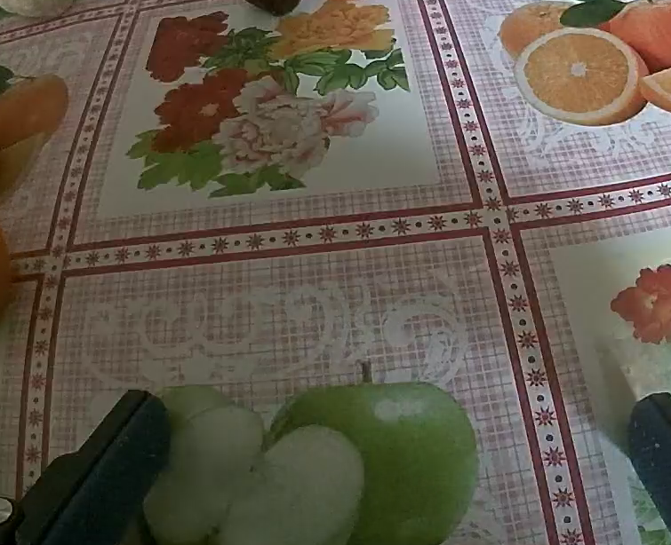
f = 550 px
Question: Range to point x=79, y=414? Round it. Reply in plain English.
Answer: From the viewpoint of this photo, point x=79, y=414 is 12 cm away.

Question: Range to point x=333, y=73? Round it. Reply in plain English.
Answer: From the viewpoint of this photo, point x=333, y=73 is 17 cm away.

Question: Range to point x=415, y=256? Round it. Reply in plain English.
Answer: From the viewpoint of this photo, point x=415, y=256 is 13 cm away.

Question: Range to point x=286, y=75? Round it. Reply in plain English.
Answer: From the viewpoint of this photo, point x=286, y=75 is 17 cm away.

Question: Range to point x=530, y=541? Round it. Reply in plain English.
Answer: From the viewpoint of this photo, point x=530, y=541 is 10 cm away.

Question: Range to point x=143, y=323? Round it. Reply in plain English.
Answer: From the viewpoint of this photo, point x=143, y=323 is 13 cm away.

